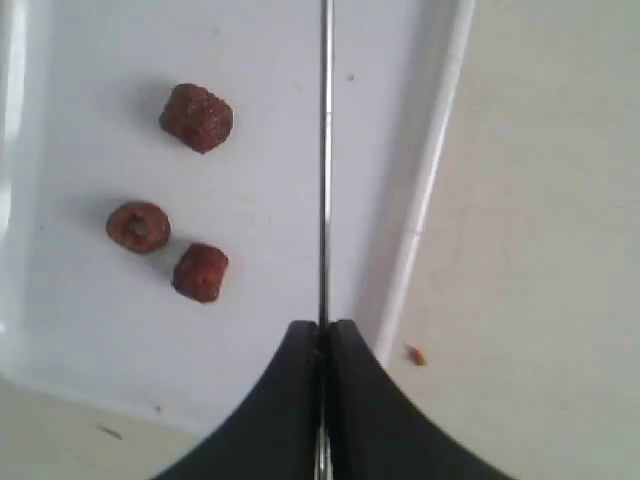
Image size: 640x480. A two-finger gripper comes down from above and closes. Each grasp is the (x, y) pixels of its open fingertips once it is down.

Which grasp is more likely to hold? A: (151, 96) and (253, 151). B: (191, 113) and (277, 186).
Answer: A

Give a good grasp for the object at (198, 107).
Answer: [[200, 178], [206, 61]]

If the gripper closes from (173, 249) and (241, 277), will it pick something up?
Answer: Yes

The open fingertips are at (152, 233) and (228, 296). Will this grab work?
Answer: No

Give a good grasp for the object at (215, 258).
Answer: [[187, 333], [225, 201]]

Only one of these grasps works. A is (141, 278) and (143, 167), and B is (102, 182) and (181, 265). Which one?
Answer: A

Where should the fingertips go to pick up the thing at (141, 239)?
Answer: [[141, 282], [147, 164]]

